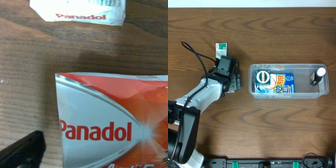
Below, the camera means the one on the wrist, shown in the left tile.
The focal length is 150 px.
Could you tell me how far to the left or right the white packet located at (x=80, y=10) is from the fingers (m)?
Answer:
0.013 meters left
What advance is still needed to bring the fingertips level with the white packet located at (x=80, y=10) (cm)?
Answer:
1.7 centimeters
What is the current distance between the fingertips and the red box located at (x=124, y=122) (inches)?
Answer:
1.2 inches
